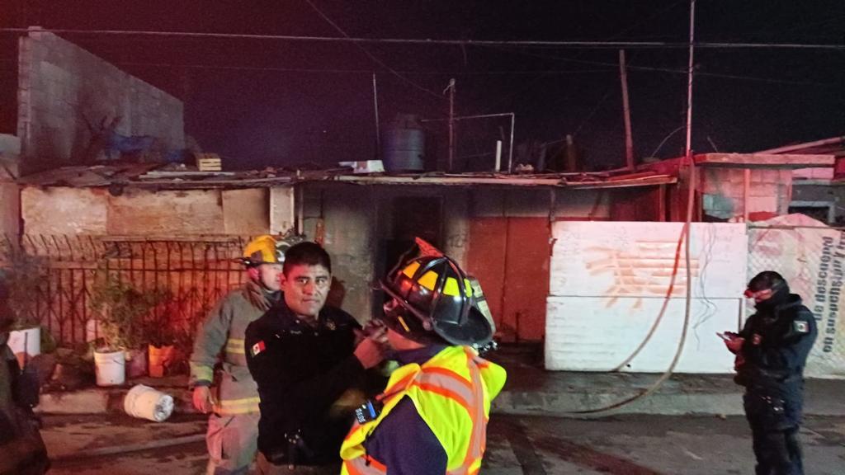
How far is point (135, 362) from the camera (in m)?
7.180
